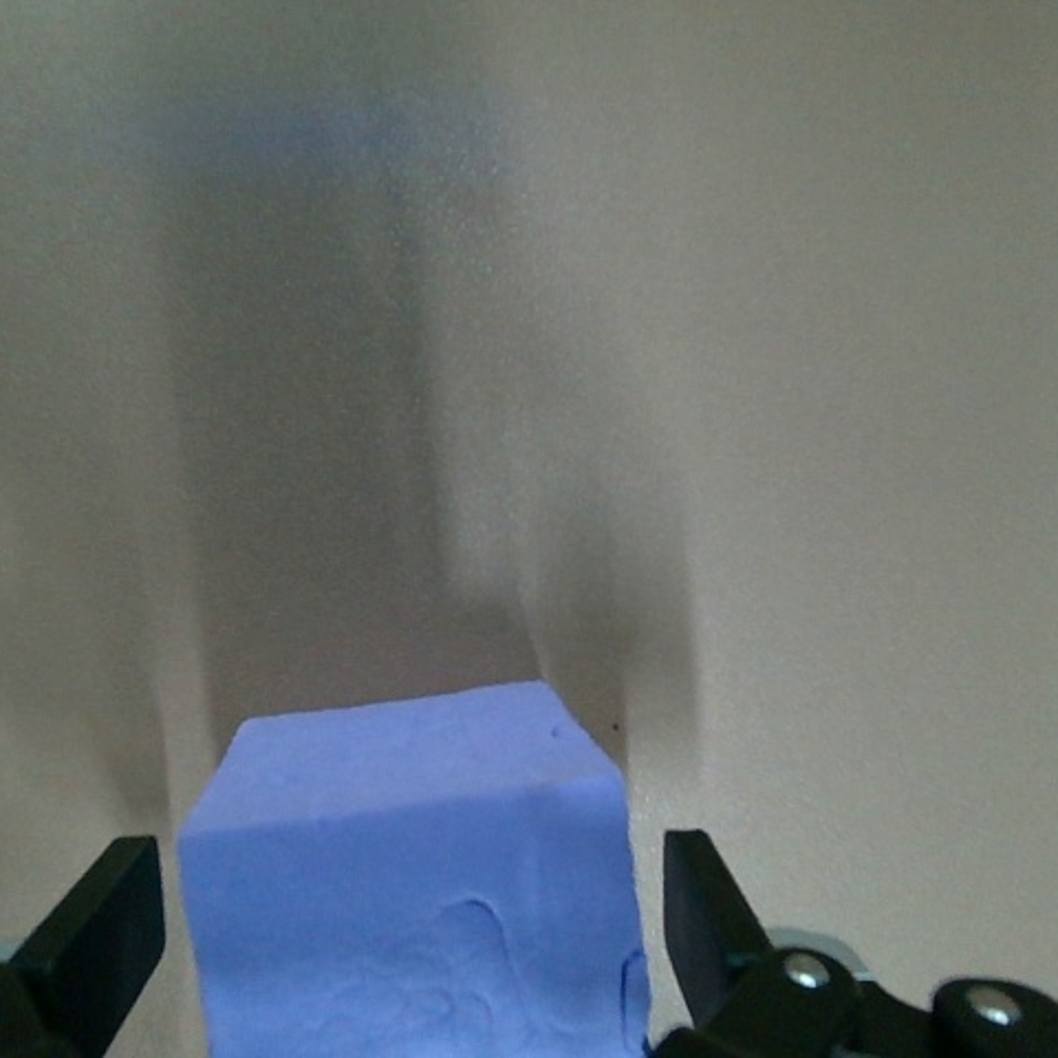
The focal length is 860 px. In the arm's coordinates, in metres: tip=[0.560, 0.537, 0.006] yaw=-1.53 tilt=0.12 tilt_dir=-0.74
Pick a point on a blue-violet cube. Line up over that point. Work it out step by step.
Blue-violet cube: pixel (413, 882)
Going straight down, the gripper lands at: (414, 842)
Gap right in the picture ≈ -0.001 m
Gap up in the picture ≈ 0.016 m (measured parallel to the ground, though from here the point appears below the landing spot)
Picture right, in the arm's axes = (cos(yaw), sin(yaw)) = (cos(-1.53), sin(-1.53)) = (0.041, -0.999)
Picture up, in the arm's axes = (-sin(yaw), cos(yaw)) = (0.999, 0.041)
Move = gap right * picture right + gap up * picture up = -0.001 * (0.041, -0.999) + 0.016 * (0.999, 0.041) = (0.016, 0.002) m
Target = tip + move = (0.560, 0.537) + (0.016, 0.002) = (0.576, 0.539) m
Distance to move = sqrt(0.016^2 + 0.002^2) = 0.016 m
Lined up already (within 0.02 m)? 0.016 < 0.02, so yes
